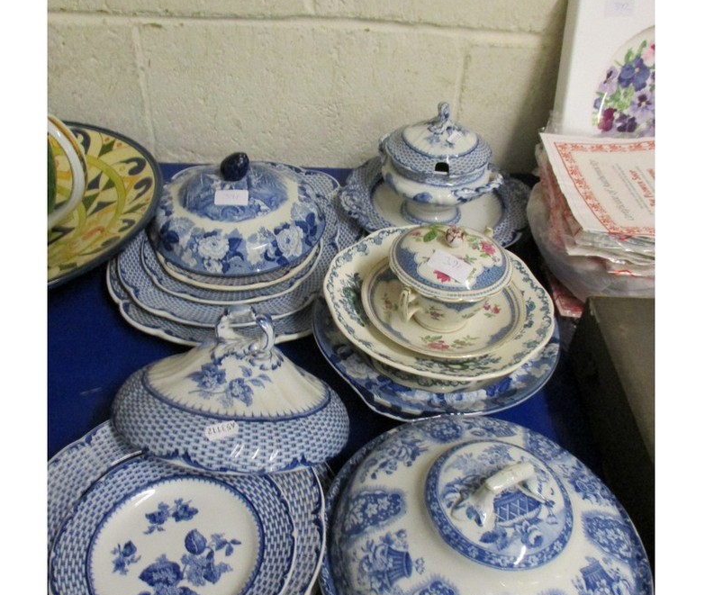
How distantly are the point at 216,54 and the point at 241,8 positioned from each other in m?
0.09

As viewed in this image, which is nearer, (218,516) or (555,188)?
(218,516)

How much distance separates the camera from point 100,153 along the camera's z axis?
1.10 metres

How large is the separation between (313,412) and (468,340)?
250mm

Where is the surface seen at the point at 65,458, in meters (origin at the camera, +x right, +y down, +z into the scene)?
(-0.34, 0.19, 0.73)

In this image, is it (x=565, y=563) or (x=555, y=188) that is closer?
(x=565, y=563)

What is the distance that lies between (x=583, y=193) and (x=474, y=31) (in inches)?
13.7

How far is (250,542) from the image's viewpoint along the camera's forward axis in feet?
2.33

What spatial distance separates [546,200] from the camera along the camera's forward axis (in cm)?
105

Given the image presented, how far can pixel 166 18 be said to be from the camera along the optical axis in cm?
106

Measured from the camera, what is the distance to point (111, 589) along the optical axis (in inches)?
26.3

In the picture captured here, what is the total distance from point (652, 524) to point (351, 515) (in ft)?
1.08

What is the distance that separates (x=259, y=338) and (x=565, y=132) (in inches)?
29.1

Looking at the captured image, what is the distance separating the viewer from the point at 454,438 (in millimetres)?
695

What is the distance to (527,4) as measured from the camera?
1.06 m

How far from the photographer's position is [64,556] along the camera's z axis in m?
0.67

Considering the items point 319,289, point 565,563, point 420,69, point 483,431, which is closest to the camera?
point 565,563

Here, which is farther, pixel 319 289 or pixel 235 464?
pixel 319 289

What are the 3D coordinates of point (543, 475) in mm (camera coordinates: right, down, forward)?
(175, 167, 595)

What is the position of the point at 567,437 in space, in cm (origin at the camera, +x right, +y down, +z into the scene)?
(28, 19, 85)

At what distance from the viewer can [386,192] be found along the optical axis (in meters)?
1.14

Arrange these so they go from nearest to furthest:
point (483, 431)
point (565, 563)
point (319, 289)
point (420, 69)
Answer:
1. point (565, 563)
2. point (483, 431)
3. point (319, 289)
4. point (420, 69)

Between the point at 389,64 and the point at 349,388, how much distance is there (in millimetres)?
592
